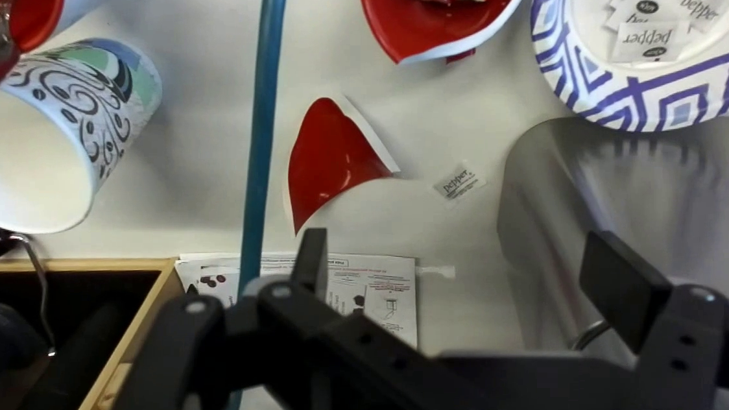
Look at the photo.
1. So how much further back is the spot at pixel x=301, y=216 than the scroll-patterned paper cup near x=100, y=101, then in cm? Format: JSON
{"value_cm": 12.4}
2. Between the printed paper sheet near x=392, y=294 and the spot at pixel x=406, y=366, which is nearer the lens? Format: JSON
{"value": "spot at pixel x=406, y=366"}
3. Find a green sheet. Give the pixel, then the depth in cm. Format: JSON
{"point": null, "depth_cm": null}
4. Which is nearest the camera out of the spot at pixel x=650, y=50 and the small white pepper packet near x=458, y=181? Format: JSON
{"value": "spot at pixel x=650, y=50"}
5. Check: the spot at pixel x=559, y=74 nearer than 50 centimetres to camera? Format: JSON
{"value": true}
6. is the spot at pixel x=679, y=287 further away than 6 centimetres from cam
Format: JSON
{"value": true}
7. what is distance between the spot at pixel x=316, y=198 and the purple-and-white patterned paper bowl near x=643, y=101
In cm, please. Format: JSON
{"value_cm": 22.5}
